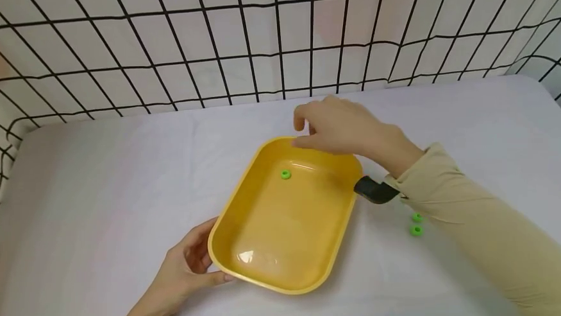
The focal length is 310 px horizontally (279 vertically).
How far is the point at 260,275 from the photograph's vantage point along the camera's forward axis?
16.24 inches

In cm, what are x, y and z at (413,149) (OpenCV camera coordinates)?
(13.4, -1.0, 30.8)

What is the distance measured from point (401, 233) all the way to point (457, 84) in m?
0.377

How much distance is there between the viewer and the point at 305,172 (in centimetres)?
51.7

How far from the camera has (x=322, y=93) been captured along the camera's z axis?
615 mm

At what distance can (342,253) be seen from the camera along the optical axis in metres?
0.434

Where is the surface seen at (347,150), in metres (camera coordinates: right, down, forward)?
(0.069, -0.008, 0.314)

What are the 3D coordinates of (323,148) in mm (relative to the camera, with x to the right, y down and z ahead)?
(47, -12, 341)

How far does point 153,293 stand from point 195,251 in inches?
3.00

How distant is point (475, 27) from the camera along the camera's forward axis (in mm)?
530

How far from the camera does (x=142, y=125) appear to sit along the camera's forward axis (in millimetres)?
603

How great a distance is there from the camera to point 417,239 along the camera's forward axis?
440 mm

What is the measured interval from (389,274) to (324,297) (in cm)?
10.1

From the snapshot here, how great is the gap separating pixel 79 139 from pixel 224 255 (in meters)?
0.378

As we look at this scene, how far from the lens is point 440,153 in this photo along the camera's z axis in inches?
11.71

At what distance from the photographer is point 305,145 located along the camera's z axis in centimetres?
37.3
